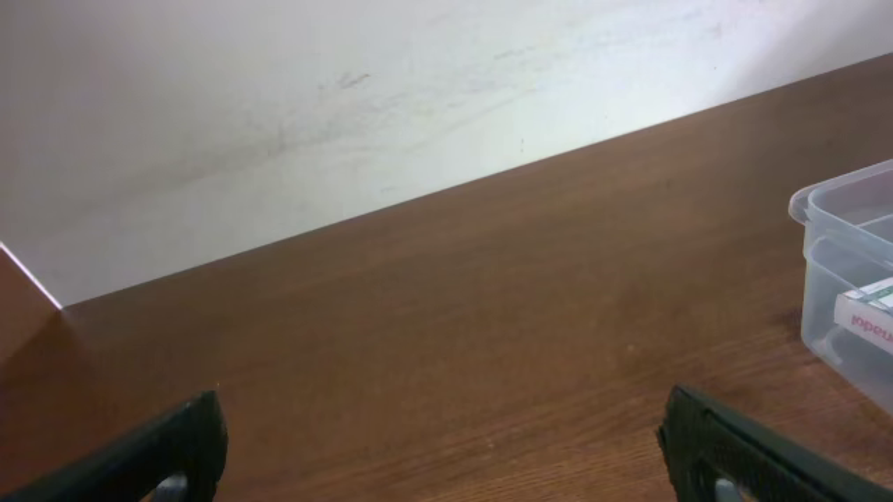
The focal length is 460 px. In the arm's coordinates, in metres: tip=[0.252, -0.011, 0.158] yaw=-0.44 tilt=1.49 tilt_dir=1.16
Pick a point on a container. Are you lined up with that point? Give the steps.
Container: at (844, 244)
Going straight down, the gripper lands: below the picture
Gap right in the picture ~ 0.179 m
Gap up in the picture ~ 0.125 m
Picture right, in the arm's axes = (cos(yaw), sin(yaw)) = (cos(-0.44), sin(-0.44)) = (0.905, -0.426)
Picture up, in the arm's axes = (-sin(yaw), cos(yaw)) = (0.426, 0.905)
Move = gap right * picture right + gap up * picture up = 0.179 * (0.905, -0.426) + 0.125 * (0.426, 0.905) = (0.215, 0.037) m
Goal = tip + move = (0.252, -0.011) + (0.215, 0.037) = (0.467, 0.026) m
Length of the move = sqrt(0.215**2 + 0.037**2) = 0.218 m
Lined up (within 0.02 m)? 0.218 >= 0.02, so no
